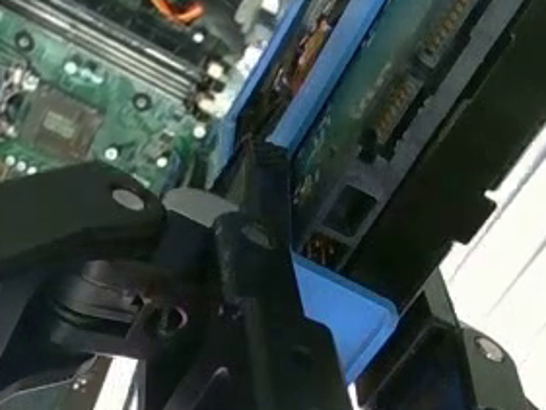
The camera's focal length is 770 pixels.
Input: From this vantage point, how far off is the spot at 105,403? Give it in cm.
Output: It's about 51.2 cm away.
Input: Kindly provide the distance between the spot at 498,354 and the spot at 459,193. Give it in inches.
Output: Just about 1.1 in.
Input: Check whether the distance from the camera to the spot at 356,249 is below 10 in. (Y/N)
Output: Y.
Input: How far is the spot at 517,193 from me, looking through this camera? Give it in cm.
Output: I'd say 50.2 cm.
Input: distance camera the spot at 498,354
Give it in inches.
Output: It's roughly 5.0 in from the lens.
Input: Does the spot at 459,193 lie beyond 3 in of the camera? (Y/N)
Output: Y.
